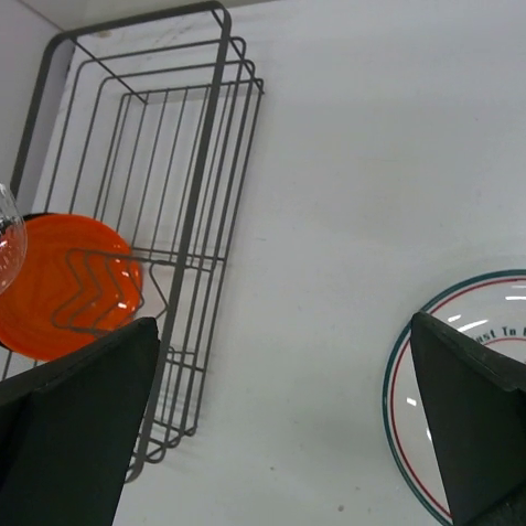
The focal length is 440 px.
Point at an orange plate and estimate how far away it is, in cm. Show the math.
Position in the image: (72, 292)
Opposite edges: (34, 357), (103, 224)
Apparent span = √((103 − 34)² + (357 − 224)²) = 150 px
Actual span ≈ 14.8 cm
Distance from the camera = focal length × actual span ÷ apparent span = 440 × 14.8 ÷ 150 = 43.4 cm
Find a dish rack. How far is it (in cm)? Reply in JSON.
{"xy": [150, 142], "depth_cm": 53.2}
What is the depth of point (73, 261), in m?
0.440
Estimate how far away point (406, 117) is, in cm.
39.4
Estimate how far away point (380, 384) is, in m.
0.364
